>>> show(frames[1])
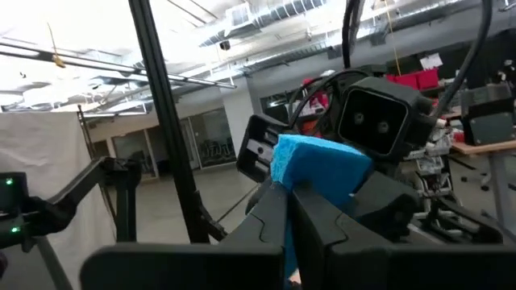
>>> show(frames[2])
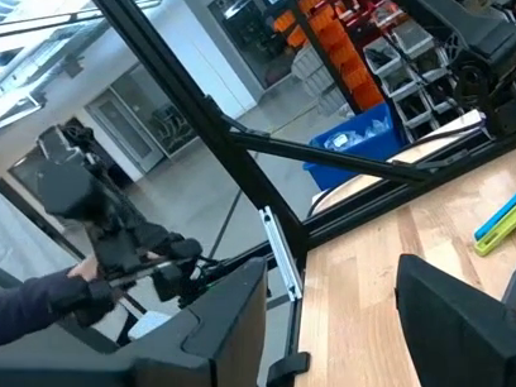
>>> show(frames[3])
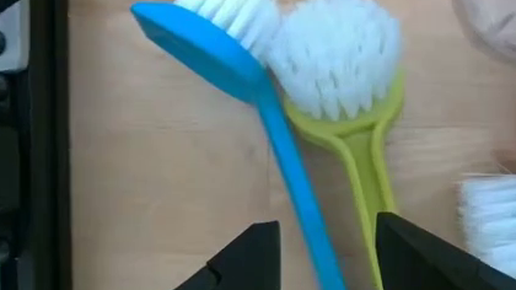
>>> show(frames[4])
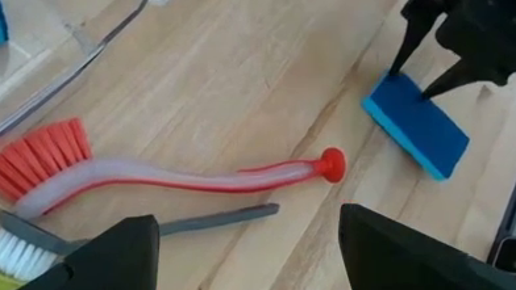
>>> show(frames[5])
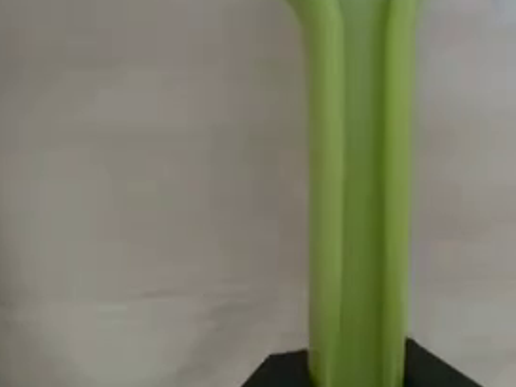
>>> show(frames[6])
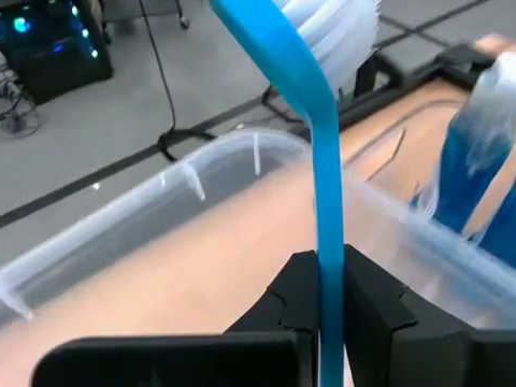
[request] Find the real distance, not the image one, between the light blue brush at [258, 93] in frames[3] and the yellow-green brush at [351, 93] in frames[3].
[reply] 0.03 m
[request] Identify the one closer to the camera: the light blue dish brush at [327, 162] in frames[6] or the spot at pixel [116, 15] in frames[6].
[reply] The light blue dish brush at [327, 162] in frames[6]
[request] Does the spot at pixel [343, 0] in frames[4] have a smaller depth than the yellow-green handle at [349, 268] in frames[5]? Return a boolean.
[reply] False
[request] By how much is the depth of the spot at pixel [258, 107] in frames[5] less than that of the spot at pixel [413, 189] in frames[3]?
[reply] 0.02 m
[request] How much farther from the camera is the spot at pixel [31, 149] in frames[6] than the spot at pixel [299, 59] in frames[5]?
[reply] 1.73 m
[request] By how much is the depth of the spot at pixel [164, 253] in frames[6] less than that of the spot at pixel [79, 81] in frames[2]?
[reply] 4.78 m
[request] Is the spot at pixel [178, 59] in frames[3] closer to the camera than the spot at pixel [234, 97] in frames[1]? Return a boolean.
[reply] True
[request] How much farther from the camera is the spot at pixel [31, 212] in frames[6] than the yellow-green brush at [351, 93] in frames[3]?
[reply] 1.44 m
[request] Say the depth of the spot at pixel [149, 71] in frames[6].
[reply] 2.27 m
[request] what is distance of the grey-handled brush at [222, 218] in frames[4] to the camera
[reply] 0.31 m
